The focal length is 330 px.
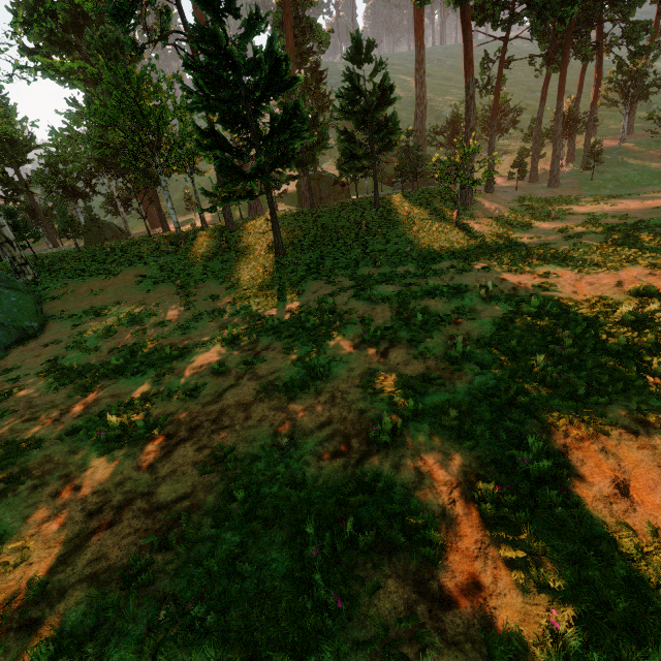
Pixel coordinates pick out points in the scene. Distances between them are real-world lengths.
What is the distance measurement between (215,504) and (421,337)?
7187 mm

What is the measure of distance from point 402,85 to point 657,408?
85.7 m

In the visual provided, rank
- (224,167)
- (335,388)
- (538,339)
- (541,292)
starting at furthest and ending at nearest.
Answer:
(224,167)
(541,292)
(538,339)
(335,388)

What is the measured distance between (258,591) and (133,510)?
305 cm

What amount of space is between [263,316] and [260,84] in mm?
11773

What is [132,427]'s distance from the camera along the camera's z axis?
8.29m

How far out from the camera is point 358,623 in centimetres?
394

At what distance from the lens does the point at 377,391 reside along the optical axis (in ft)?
26.5

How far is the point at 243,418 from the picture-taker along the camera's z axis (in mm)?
8000

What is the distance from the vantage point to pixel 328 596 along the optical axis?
4.25 meters

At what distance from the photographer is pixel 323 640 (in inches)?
150

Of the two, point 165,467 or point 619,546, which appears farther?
point 165,467

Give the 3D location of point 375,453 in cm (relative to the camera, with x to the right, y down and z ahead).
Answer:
(86, 236, 633)

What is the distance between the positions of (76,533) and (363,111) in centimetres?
2969

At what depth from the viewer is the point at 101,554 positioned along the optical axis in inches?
209

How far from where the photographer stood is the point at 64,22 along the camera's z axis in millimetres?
33594

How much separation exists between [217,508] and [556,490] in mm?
5536

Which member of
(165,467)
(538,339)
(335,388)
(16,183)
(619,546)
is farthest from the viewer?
(16,183)

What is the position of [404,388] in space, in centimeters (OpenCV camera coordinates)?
(176, 139, 786)

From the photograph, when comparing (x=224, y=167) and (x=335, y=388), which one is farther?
(x=224, y=167)

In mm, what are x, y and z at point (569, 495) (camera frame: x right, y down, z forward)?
(3422, 2358, 4730)

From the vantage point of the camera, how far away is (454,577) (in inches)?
165

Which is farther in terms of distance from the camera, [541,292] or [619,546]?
[541,292]
